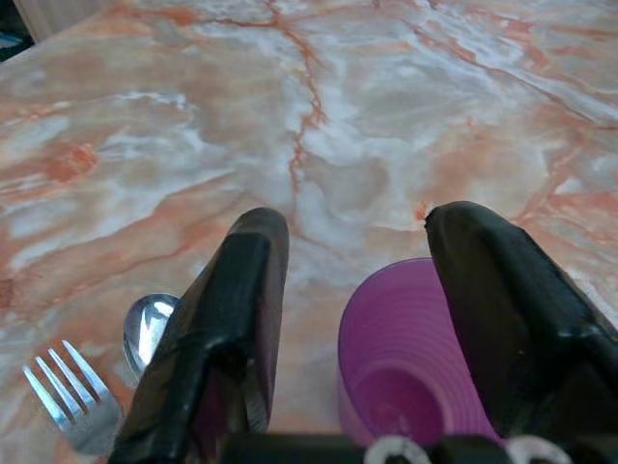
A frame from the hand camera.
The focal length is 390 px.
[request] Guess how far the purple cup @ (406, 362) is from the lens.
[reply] About 18.3 centimetres from the camera.
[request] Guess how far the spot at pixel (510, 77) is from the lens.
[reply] About 41.6 centimetres from the camera.
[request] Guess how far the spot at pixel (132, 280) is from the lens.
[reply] About 22.7 centimetres from the camera.
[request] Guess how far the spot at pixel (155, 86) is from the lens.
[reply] About 36.4 centimetres from the camera.
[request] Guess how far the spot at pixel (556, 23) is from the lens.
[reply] About 52.8 centimetres from the camera.
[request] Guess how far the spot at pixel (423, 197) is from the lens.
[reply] About 28.5 centimetres from the camera.
